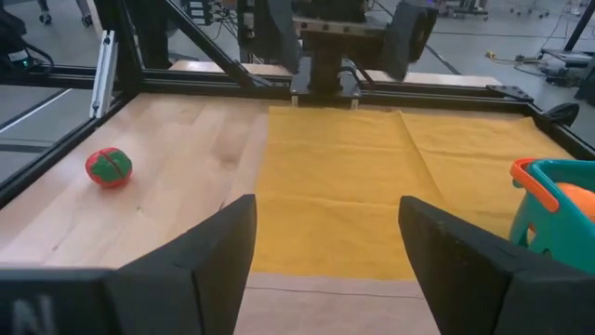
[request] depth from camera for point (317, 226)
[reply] Looks like 31 cm.
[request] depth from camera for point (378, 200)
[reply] Looks like 34 cm.
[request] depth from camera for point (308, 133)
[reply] Looks like 46 cm.
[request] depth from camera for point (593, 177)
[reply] Looks like 26 cm.
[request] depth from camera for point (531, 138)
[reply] Looks like 46 cm.
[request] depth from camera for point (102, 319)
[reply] Looks like 4 cm.
